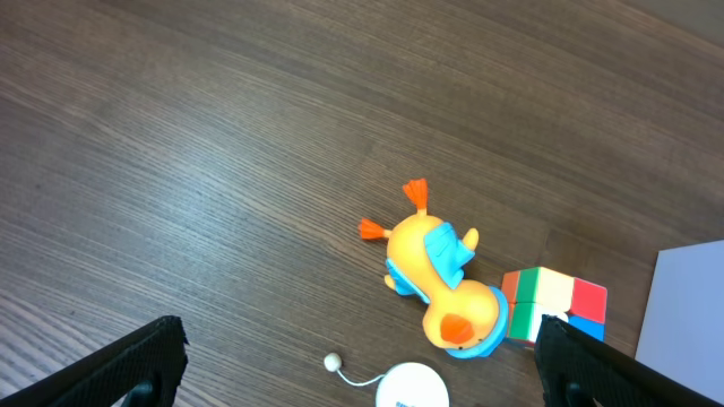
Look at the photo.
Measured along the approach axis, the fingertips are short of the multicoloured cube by 11.8 cm.
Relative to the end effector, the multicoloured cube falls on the right.
